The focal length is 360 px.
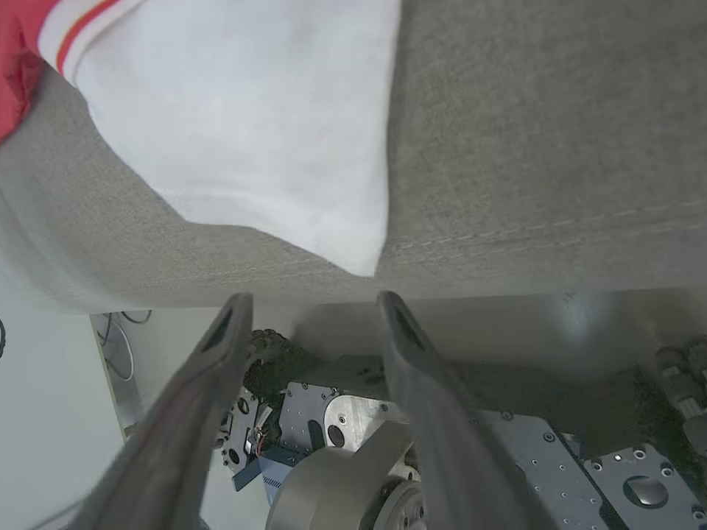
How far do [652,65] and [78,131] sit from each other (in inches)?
8.43

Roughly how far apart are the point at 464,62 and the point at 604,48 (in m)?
0.03

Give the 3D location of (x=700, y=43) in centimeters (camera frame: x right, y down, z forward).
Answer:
(6.0, -3.8, 6.3)

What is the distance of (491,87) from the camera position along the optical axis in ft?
0.26

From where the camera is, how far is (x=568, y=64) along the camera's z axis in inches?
2.86

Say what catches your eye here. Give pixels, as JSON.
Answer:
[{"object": "white sleeve", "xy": [238, 111]}]

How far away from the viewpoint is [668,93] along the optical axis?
69 millimetres

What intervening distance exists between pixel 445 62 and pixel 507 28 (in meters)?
0.01

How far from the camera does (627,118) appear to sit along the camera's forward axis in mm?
74

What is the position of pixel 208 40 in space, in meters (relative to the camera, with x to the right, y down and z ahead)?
(-0.042, -0.066, 0.100)

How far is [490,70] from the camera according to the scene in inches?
3.08

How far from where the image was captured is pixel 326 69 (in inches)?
3.56

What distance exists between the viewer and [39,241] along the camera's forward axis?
0.830 ft

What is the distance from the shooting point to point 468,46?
3.05 inches
